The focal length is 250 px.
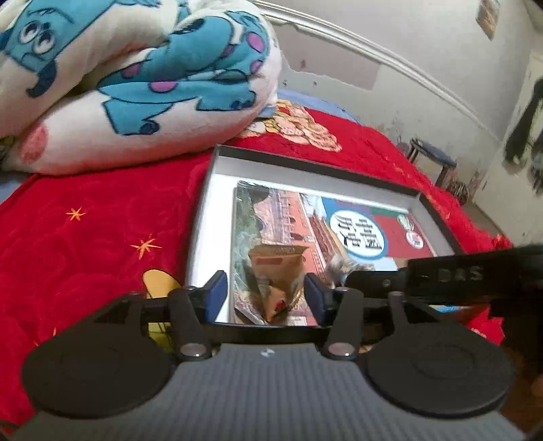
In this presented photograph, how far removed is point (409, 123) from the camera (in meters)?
1.36

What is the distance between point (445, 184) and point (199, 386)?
8.085 ft

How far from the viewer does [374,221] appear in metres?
0.31

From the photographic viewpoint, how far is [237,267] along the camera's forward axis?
0.673ft

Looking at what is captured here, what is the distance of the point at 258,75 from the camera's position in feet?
1.02

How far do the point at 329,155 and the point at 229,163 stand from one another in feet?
0.71

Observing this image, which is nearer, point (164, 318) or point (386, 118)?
point (164, 318)

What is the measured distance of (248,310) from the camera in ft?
0.58

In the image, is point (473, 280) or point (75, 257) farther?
point (75, 257)

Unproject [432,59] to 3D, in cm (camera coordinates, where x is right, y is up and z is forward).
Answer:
(100.3, 95.7, 108.0)

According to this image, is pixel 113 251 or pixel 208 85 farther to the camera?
pixel 208 85

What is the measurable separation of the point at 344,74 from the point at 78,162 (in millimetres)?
1215

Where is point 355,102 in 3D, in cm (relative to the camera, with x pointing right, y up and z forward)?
(46.1, 59.8, 118.8)

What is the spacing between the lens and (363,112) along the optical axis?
4.058ft

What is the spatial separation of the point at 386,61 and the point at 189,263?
55.69 inches

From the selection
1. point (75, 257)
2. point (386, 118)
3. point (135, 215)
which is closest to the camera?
point (75, 257)

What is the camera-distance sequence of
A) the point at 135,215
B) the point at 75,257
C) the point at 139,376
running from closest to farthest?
the point at 139,376, the point at 75,257, the point at 135,215

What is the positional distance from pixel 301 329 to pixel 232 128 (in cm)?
28.7

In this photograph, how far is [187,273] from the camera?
151 millimetres

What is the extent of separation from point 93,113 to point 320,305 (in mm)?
299

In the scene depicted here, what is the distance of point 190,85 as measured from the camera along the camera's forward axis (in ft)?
0.89

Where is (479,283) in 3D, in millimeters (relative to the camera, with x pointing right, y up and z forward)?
(89, -29, 76)

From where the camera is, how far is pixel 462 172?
73.26 inches
